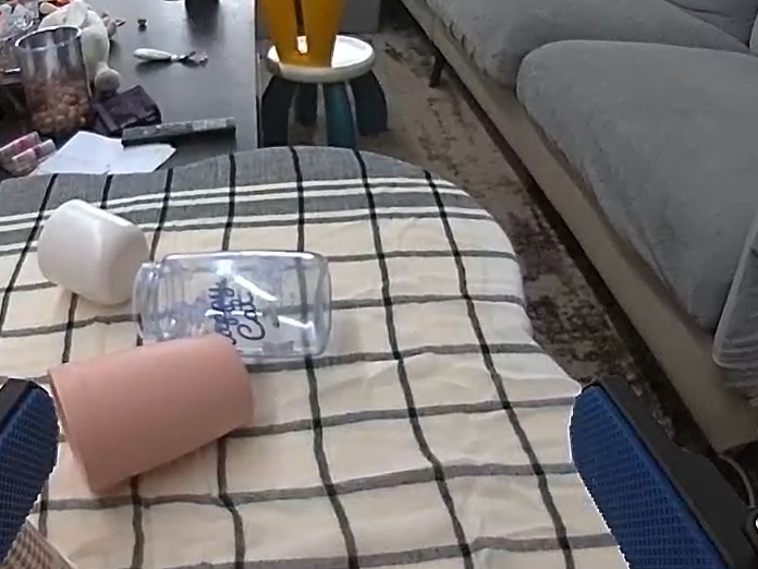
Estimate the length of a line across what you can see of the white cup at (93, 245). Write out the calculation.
Actual size ≈ 6.4 cm
Edges: (74, 292), (108, 212)
Size in pixels = √((108 − 74)² + (292 − 212)²) = 87 px
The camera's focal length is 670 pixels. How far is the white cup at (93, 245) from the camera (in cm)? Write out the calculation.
Distance = focal length × actual size / size in pixels = 670 × 6.4 / 87 = 49.3 cm
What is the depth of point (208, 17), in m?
1.42
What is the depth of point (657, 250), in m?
0.79
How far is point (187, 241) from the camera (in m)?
0.55
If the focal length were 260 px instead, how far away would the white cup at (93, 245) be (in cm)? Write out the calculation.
Distance = focal length × actual size / size in pixels = 260 × 6.4 / 87 = 19.1 cm
